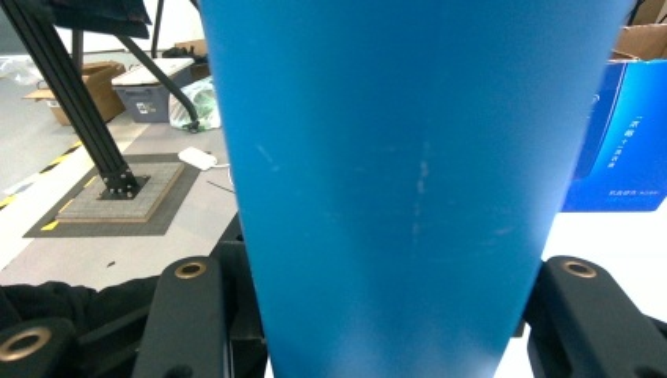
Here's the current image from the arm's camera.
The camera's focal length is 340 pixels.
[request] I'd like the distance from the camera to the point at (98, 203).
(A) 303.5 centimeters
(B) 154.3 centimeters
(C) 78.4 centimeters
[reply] B
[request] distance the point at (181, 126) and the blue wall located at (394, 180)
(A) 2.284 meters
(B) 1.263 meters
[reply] A
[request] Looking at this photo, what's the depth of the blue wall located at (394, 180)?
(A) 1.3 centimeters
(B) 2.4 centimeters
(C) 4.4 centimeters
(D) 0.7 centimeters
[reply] C
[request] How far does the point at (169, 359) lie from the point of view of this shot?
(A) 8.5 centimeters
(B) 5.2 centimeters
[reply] B
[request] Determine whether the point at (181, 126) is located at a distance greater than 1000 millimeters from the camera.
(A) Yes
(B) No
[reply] A
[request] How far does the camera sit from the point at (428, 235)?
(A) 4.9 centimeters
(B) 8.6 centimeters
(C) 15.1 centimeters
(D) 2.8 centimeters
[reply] A
